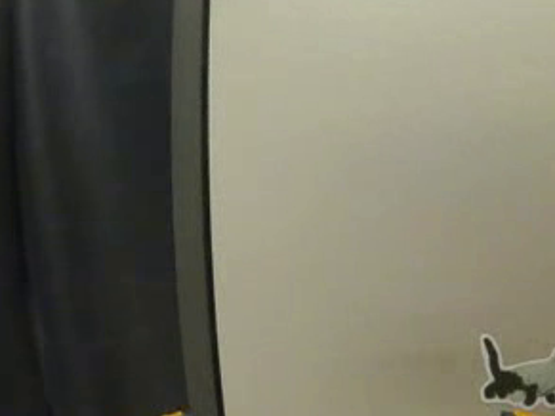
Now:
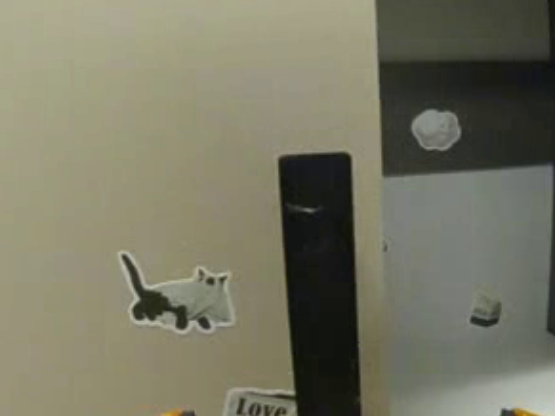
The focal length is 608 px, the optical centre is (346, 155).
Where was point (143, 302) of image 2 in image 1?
[497, 382]
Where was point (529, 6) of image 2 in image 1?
out of view
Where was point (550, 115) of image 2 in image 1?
out of view
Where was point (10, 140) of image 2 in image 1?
[375, 222]
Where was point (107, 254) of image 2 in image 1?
[467, 336]
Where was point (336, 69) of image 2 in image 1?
out of view
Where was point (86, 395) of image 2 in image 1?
out of view
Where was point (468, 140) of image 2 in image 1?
out of view
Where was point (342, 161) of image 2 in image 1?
out of view
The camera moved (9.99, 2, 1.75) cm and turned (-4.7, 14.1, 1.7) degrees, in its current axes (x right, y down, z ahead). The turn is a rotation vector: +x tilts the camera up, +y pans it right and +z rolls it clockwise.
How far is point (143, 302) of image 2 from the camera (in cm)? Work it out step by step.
In image 1: (497, 382)
Lens distortion: too large to triangulate
Depth ~ 26.6 cm
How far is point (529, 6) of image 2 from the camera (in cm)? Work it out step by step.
In image 1: out of view, so can't triangulate
Depth ~ 56.0 cm
